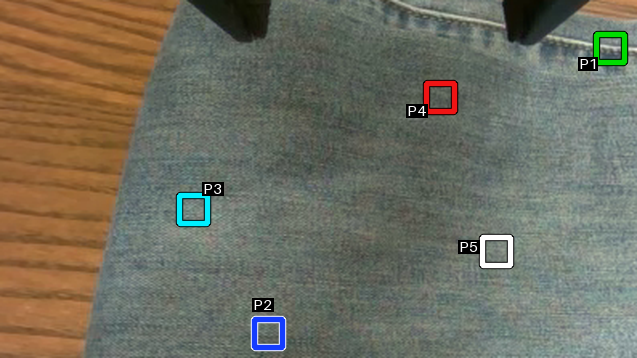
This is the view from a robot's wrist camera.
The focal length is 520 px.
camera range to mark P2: 6.8 in.
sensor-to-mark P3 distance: 7.4 in.
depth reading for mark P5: 6.9 in.
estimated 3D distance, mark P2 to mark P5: 3.3 in.
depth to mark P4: 7.8 in.
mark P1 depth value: 7.9 in.
